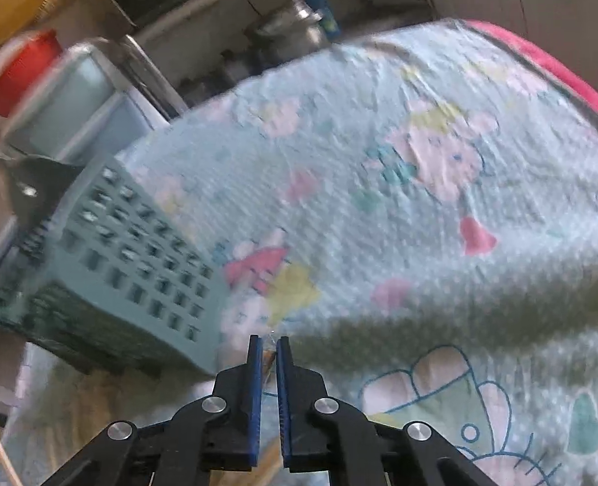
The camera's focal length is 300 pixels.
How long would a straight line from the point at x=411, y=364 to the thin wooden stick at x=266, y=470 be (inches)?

approx 3.3 in

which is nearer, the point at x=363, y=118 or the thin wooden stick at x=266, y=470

It looks like the thin wooden stick at x=266, y=470 is nearer.

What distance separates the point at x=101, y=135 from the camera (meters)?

That's 0.578 m.

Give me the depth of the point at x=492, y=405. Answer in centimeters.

That's 9.3 cm.

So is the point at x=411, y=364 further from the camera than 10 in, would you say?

No

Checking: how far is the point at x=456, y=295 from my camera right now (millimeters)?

It's roughly 121 mm from the lens.

